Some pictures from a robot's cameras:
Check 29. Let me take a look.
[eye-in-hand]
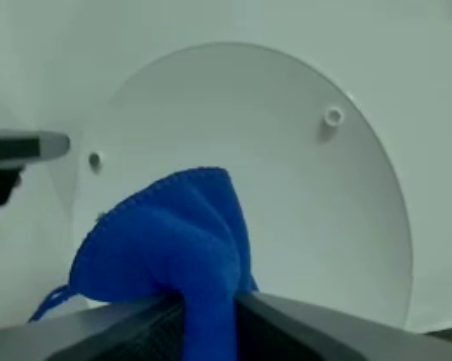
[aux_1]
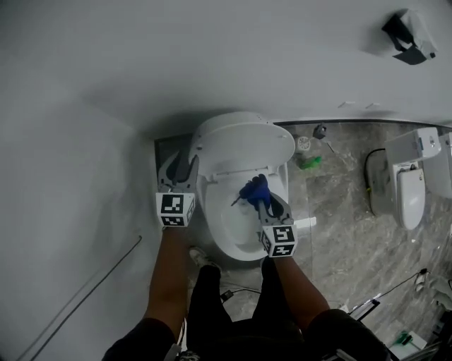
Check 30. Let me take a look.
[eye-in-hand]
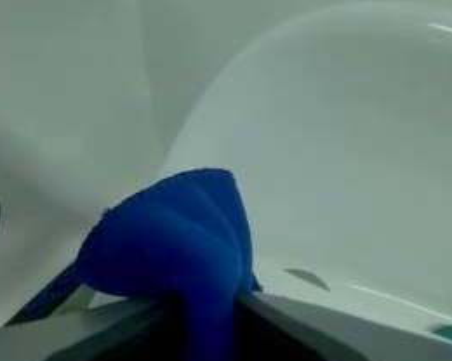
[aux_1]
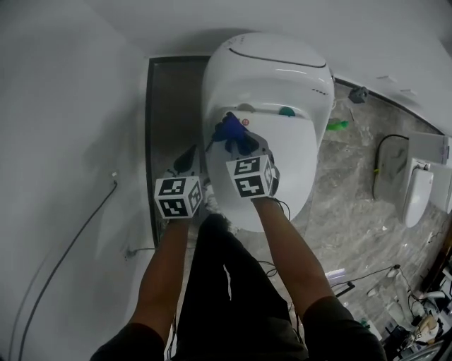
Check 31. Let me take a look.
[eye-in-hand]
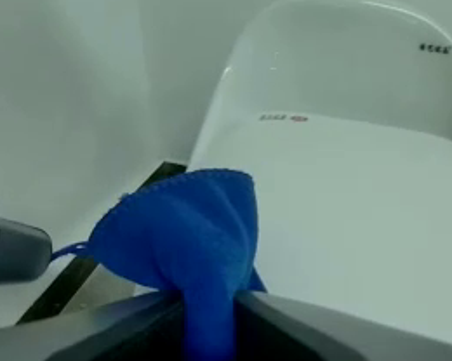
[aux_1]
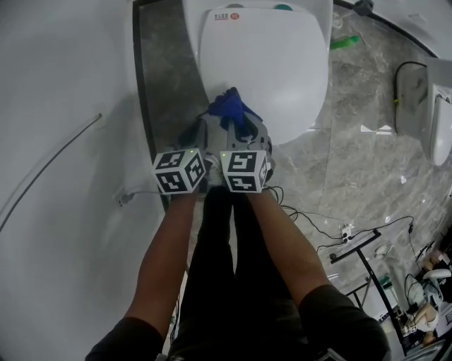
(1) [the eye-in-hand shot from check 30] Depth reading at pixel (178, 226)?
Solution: It's roughly 10.8 cm from the lens.
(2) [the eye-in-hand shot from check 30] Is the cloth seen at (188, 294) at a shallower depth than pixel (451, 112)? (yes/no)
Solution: Yes
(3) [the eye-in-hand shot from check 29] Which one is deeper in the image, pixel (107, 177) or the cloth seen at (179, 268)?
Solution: Pixel (107, 177), I'd say.
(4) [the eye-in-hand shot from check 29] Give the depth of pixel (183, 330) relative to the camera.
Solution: Approximately 9.3 cm.
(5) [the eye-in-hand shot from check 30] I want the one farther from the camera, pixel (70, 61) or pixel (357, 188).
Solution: The farther one is pixel (70, 61).
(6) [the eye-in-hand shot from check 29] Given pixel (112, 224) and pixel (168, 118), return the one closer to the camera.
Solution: Pixel (112, 224), I think.
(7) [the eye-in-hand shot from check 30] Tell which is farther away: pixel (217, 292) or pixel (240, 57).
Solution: Pixel (240, 57) is further away.
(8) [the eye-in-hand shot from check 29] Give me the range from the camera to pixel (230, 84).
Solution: It's about 24.7 cm away.
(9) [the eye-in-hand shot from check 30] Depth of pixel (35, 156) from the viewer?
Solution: That's 43.7 cm.
